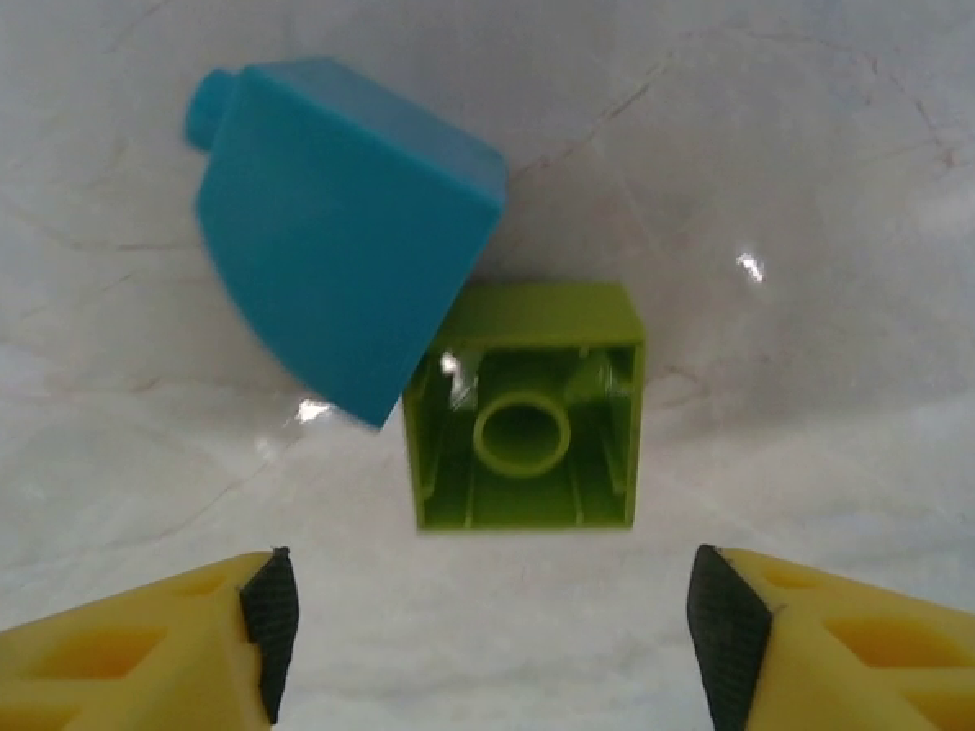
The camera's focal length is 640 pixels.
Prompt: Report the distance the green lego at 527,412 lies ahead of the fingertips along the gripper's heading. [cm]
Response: 1.2 centimeters

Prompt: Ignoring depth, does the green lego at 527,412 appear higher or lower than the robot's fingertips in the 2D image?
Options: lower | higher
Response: higher

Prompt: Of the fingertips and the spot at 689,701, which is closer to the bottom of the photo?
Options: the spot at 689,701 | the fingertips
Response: the spot at 689,701

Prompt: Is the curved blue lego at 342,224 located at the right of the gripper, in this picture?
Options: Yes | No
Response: No

